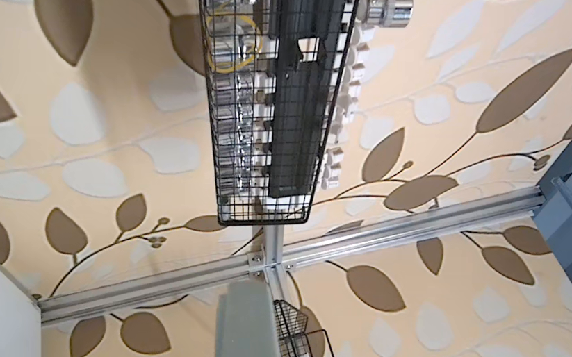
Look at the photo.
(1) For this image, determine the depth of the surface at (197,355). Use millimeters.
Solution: About 756 millimeters
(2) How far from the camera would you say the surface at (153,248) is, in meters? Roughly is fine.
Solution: About 0.74 meters
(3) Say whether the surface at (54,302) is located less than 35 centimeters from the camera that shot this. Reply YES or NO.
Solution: NO
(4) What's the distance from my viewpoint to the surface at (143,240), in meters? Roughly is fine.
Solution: About 0.72 meters
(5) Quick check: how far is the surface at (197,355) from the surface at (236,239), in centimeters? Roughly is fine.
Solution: About 20 centimeters
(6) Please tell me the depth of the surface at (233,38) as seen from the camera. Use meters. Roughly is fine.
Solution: About 0.31 meters
